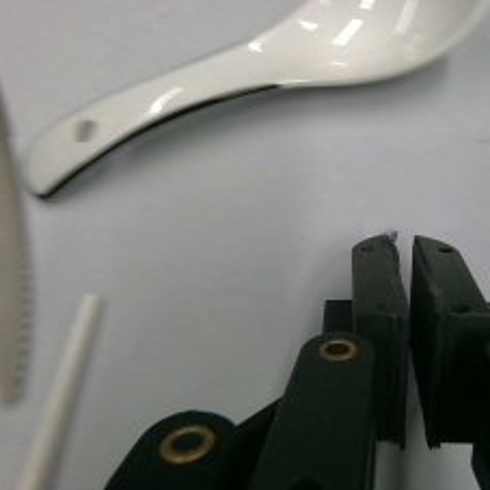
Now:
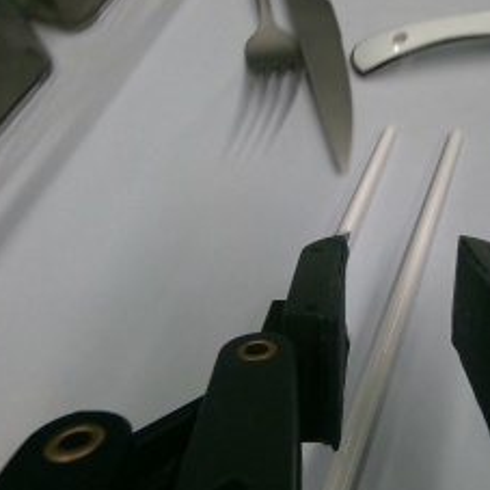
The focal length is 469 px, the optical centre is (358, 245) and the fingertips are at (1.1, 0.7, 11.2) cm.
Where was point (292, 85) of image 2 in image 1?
out of view
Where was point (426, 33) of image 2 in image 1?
[129, 112]
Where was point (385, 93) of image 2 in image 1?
[86, 222]
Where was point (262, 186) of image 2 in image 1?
out of view
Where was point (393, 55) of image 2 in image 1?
[89, 155]
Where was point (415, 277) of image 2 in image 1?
out of view
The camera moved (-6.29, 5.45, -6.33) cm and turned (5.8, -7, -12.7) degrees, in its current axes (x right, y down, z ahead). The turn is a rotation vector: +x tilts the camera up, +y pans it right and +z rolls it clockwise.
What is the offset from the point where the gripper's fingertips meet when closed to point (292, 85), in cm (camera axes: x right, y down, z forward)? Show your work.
Match in image 1: out of view, so can't triangulate
Estimated depth ~ 18.9 cm
Right of the camera = (x - centre x) * depth / focal length = (292 - 358) * 18.9 / 469 = -2.7 cm
Down from the camera = (y - centre y) * depth / focal length = (85 - 245) * 18.9 / 469 = -6.4 cm
Offset = (right, down, depth) - fingertips = (-2.7, -6.4, 18.9) - (1.1, 0.7, 11.2) = (-3.8, -7.1, 7.7) cm
Is that point where the fingertips would close? no
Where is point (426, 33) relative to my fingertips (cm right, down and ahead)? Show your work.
Match in image 1: (129, 112)
Lens distortion: small
Corrected for the turn = (129, 112) rotated by (-5.8, 7, 12.7) degrees = (228, 129)
Shift in x = 228 - 426 = -198 px
Pixels from centre = 228 - 358 = -130 px
Depth = (focal length * move right - pixels from centre * move ahead) / shift = (469 * (-6.29) - (-130) * (-6.33)) / (-198) = (-2950.01 - 822.9) / (-198) = -3772.91 / (-198) = 19.1 cm
Right of the camera = (x - centre x) * depth / focal length = (426 - 358) * 19.1 / 469 = 2.8 cm
Down from the camera = (y - centre y) * depth / focal length = (33 - 245) * 19.1 / 469 = -8.6 cm
Offset = (right, down, depth) - fingertips = (2.8, -8.6, 19.1) - (1.1, 0.7, 11.2) = (1.7, -9.3, 7.9) cm
Is that point where the fingertips would close? no
